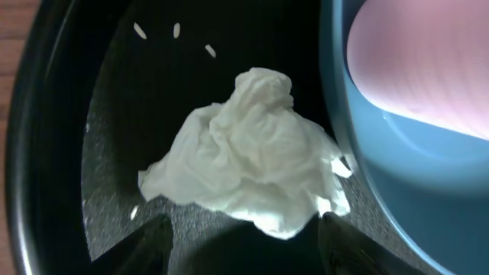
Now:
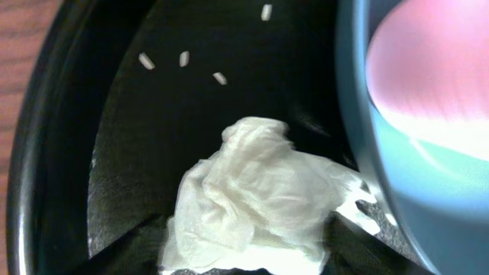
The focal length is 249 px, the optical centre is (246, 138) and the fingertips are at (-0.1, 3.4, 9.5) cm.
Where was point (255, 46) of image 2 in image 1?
[244, 22]
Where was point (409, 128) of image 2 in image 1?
[381, 99]
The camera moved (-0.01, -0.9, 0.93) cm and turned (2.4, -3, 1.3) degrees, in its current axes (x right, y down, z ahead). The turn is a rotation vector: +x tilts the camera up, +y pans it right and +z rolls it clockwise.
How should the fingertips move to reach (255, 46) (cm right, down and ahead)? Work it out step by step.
In image 1: (244, 22)
Lens distortion: small
Without the rotation = (244, 22) rotated by (-2.4, 3, -1.3) degrees = (254, 34)
Disparity in y = 34 - 46 = -12 px
Pixels from centre = 34 - 138 = -104 px
Depth = (focal length * move down - pixels from centre * move ahead) / disparity = (249 * (-0.9) - (-104) * 0.93) / (-12) = (-224.1 - (-96.72)) / (-12) = -127.38 / (-12) = 10.6 cm
Right of the camera = (x - centre x) * depth / focal length = (255 - 246) * 10.6 / 249 = 0.4 cm
Down from the camera = (y - centre y) * depth / focal length = (46 - 138) * 10.6 / 249 = -3.9 cm
From the fingertips = (right, down, depth) - fingertips = (0.4, -3.9, 10.6) - (-0.1, 3.4, 9.5) = (0.5, -7.3, 1.1) cm
Between the fingers? no
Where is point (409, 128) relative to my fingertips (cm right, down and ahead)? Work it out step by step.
In image 1: (381, 99)
Lens distortion: small
Without the rotation = (381, 99) rotated by (-2.4, 3, -1.3) degrees = (397, 105)
Disparity in y = 105 - 128 = -23 px
Pixels from centre = 105 - 138 = -33 px
Depth = (focal length * move down - pixels from centre * move ahead) / disparity = (249 * (-0.9) - (-33) * 0.93) / (-23) = (-224.1 - (-30.69)) / (-23) = -193.41 / (-23) = 8.4 cm
Right of the camera = (x - centre x) * depth / focal length = (409 - 246) * 8.4 / 249 = 5.5 cm
Down from the camera = (y - centre y) * depth / focal length = (128 - 138) * 8.4 / 249 = -0.3 cm
From the fingertips = (right, down, depth) - fingertips = (5.5, -0.3, 8.4) - (-0.1, 3.4, 9.5) = (5.6, -3.7, -1.1) cm
Between the fingers? no
